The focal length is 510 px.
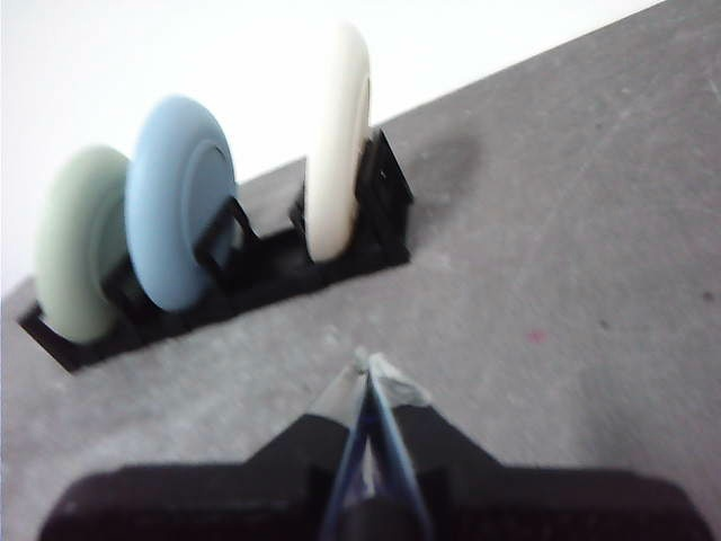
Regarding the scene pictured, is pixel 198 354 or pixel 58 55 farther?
pixel 58 55

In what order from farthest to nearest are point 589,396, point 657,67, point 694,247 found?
point 657,67
point 694,247
point 589,396

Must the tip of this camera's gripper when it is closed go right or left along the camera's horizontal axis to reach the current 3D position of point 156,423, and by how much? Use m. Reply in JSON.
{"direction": "left", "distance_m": 0.168}

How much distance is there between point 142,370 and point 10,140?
23.35 inches

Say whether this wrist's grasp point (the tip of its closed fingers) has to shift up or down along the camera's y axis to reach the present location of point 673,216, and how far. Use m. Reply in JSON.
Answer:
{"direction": "up", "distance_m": 0.059}

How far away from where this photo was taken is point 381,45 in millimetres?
708

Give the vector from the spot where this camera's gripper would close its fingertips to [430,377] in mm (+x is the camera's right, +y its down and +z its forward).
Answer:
(38, 40, 177)

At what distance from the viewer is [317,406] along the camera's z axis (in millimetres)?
100

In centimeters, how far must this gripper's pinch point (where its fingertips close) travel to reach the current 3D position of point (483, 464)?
5.8

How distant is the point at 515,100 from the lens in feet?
1.966

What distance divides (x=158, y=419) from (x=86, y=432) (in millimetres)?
86

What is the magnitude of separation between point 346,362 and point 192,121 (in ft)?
0.804

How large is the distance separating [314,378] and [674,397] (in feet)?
0.720

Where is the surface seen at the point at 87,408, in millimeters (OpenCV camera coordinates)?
(-260, 129, 471)

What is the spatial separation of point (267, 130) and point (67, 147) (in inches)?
13.26

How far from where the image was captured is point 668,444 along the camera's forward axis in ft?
0.716

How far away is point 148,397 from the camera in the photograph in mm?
438

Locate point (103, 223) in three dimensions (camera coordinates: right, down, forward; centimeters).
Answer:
(-24.4, -4.1, 46.7)

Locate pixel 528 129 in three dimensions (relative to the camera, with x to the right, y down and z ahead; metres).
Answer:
(0.164, -0.144, 0.526)

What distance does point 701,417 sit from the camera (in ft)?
0.725

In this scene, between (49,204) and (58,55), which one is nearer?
(49,204)

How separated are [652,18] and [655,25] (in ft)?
0.085

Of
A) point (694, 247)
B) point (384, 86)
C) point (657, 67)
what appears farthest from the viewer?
point (384, 86)

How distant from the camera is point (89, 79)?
2.514 ft

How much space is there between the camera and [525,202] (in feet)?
1.367

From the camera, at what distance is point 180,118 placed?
418 mm
